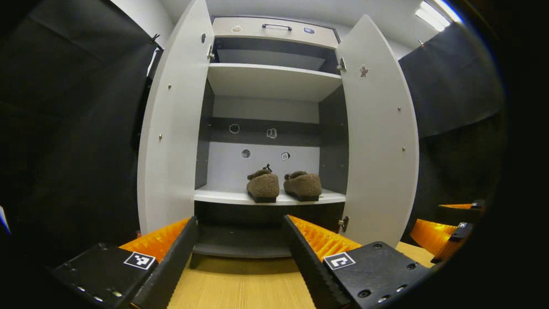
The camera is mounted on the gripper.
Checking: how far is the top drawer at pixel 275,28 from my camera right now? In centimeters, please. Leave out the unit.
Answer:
48.6
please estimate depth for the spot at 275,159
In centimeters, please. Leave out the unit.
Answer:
73.8
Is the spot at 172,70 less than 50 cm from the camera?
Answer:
Yes
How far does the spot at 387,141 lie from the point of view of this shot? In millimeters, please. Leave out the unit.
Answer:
346
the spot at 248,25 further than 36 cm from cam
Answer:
Yes
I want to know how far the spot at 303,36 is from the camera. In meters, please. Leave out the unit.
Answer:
0.501
